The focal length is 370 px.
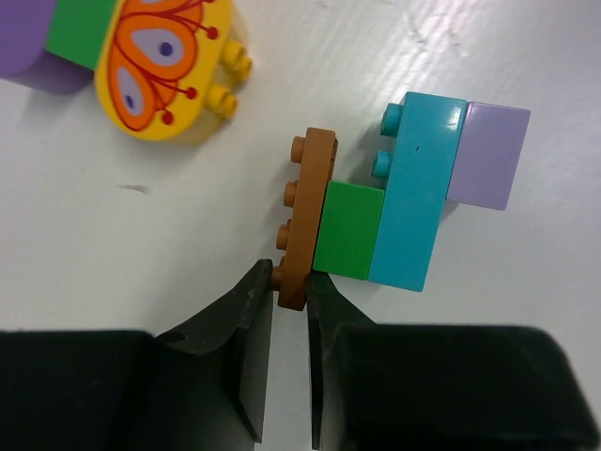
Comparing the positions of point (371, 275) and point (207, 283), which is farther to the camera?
point (207, 283)

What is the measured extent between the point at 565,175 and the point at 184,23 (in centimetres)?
16.3

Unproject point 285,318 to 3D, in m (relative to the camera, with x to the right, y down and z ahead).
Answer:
(-0.008, 0.041, 0.171)

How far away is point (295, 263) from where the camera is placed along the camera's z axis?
0.125 m

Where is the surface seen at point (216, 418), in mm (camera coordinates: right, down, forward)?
(-15, 33, 63)

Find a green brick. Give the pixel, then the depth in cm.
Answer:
(349, 230), 12.1 cm

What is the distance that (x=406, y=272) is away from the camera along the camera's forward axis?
4.78 inches

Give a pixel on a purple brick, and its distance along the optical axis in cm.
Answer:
(488,155), 11.2 cm

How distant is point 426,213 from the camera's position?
11.7 cm

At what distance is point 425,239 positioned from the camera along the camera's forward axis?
0.387ft

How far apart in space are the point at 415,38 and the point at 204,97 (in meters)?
0.089

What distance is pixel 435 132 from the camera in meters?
0.112

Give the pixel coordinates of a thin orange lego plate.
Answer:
(305, 216)

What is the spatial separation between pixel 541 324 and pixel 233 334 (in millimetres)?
155

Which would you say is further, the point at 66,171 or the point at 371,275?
the point at 66,171

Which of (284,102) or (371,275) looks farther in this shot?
(284,102)

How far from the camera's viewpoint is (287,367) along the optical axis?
17.5 cm

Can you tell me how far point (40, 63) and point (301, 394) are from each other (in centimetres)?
17.2

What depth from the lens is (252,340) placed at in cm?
8.8

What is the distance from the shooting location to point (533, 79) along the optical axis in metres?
0.150

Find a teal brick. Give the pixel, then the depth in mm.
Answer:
(418, 202), 117 mm
